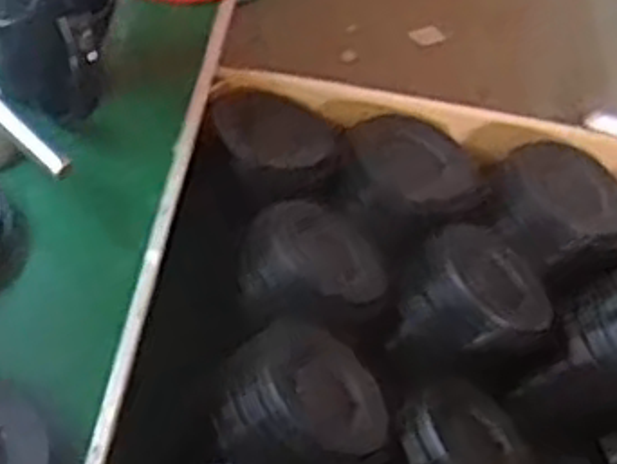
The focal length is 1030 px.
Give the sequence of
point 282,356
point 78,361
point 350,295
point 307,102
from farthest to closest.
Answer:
1. point 307,102
2. point 350,295
3. point 282,356
4. point 78,361

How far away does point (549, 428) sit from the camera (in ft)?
2.931

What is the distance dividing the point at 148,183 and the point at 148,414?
19.5cm

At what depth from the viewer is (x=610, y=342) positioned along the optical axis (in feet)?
2.836

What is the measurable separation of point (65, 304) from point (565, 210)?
0.456m

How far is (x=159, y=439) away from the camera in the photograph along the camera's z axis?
69.2cm

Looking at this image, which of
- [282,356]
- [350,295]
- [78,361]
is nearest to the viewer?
[78,361]

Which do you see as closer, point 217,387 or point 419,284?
point 217,387

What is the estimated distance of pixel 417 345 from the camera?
85.0 cm

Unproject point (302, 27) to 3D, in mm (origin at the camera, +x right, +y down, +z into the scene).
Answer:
(-15, -461, 2318)

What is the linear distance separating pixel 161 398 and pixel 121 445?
5.5 centimetres

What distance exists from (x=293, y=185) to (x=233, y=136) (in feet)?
0.218

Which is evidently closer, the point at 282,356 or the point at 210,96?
the point at 282,356

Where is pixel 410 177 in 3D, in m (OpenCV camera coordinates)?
(0.088, -0.048, 0.917)

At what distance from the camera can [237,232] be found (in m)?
0.829

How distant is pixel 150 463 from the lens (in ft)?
2.214

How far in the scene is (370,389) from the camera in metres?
0.796

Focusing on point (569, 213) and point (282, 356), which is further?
point (569, 213)

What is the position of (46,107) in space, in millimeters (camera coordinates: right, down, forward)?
(-212, -101, 810)

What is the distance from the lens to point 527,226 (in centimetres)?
92.2

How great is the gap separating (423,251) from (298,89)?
0.209 metres

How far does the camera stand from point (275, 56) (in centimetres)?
230.9
